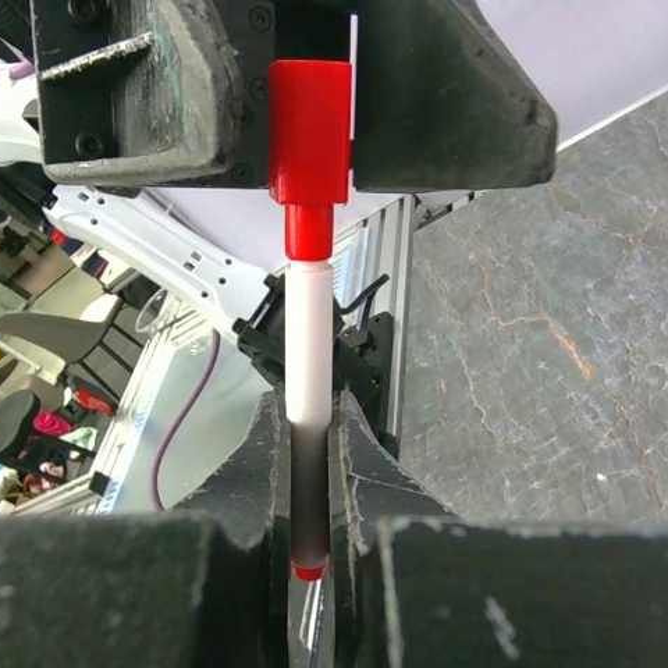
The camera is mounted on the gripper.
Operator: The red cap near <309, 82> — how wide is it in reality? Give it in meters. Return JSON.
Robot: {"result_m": 0.014}
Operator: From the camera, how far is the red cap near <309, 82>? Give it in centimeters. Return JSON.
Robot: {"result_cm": 9.9}
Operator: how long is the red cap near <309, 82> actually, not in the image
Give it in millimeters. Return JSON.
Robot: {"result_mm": 33}
